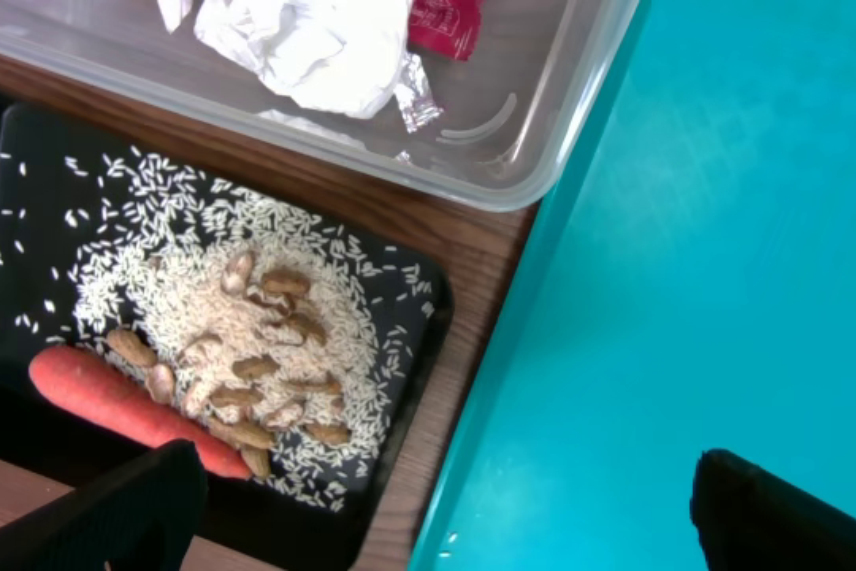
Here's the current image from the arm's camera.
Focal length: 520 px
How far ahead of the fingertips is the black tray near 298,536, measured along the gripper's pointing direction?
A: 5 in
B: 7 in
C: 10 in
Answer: A
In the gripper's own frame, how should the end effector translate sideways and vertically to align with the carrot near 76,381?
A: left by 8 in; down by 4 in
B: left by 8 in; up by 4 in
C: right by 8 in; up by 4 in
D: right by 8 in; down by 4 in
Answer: A
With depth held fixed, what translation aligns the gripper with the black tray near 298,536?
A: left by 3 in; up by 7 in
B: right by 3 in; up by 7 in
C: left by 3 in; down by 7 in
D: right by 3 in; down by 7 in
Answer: C
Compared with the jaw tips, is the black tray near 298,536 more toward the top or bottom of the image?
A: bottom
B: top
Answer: A
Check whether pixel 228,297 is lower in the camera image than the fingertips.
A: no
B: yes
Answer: A
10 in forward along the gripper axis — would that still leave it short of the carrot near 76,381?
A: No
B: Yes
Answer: A
